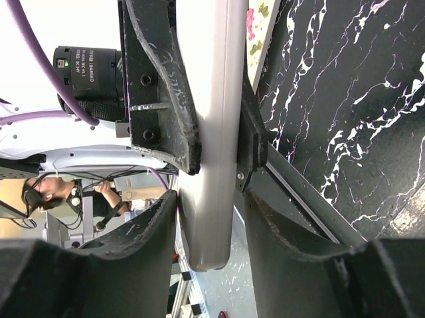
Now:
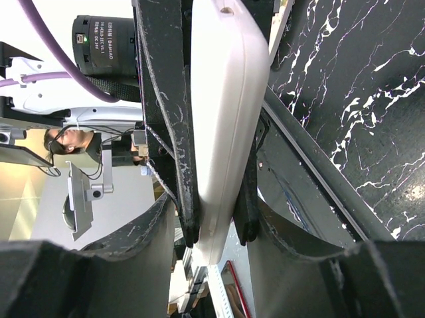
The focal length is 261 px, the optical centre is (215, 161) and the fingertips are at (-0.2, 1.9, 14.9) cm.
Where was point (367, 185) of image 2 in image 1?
[362, 219]
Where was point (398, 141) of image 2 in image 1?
[387, 171]
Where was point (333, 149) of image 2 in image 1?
[322, 183]
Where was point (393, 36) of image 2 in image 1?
[367, 71]
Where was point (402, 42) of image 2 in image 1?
[376, 76]
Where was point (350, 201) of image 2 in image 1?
[347, 237]
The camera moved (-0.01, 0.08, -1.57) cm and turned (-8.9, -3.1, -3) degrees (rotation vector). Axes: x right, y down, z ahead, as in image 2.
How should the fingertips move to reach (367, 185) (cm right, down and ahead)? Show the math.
Match in image 1: (362, 219)
Lens distortion: small
With the camera's turn undone = (362, 219) rotated by (8.9, 3.1, 3) degrees = (375, 187)
Parallax in x = 375 - 367 = 8 px, too small to triangulate
Depth by eye ≈ 29.5 cm
Right of the camera ≈ 17.4 cm
Down from the camera ≈ 2.7 cm
From the fingertips = (right, down, depth) - fingertips = (17.4, 2.7, 29.5) - (-0.2, 1.9, 14.9) = (17.6, 0.8, 14.6) cm
If I closed now, would that point be between the fingertips? no
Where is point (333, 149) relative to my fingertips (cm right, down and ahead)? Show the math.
Match in image 1: (322, 183)
Lens distortion: small
With the camera's turn undone = (322, 183) rotated by (8.9, 3.1, 3) degrees = (338, 148)
Parallax in x = 338 - 333 = 5 px, too small to triangulate
Depth by eye ≈ 34.0 cm
Right of the camera ≈ 15.6 cm
Down from the camera ≈ -1.6 cm
From the fingertips = (right, down, depth) - fingertips = (15.6, -1.6, 34.0) - (-0.2, 1.9, 14.9) = (15.8, -3.5, 19.1) cm
If I closed now, would that point be between the fingertips? no
